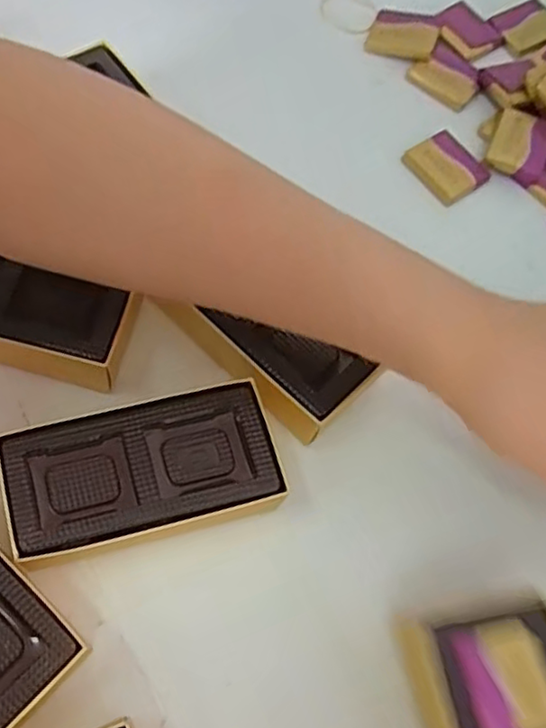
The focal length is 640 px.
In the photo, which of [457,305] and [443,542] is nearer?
[457,305]

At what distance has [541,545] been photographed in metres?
0.285

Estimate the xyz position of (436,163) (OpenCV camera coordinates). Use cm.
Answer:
(8.7, -10.7, 38.6)

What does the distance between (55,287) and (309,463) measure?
142 millimetres

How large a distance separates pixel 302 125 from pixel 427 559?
0.261 m

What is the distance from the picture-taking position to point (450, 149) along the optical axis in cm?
39.4

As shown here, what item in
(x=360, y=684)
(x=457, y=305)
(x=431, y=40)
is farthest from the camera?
(x=431, y=40)

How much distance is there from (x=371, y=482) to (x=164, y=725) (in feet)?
0.459

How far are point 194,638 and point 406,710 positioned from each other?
93 mm

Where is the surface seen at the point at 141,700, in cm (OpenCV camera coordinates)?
(-5.4, 13.9, 24.3)

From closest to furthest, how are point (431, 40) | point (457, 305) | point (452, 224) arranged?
point (457, 305) → point (452, 224) → point (431, 40)

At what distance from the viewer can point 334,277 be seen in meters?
0.243

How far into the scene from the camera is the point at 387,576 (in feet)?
0.930

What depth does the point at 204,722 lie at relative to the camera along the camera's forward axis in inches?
9.63

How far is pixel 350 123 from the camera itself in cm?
40.8

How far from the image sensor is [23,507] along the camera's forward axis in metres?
0.241

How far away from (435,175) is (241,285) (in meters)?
0.181

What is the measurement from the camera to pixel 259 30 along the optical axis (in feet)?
1.383

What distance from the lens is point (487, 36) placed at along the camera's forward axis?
1.441 ft

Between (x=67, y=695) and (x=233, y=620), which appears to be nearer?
(x=67, y=695)

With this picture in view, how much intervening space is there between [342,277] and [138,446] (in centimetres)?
10.7

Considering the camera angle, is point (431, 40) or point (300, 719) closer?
point (300, 719)

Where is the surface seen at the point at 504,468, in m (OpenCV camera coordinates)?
(0.101, 0.049, 0.297)
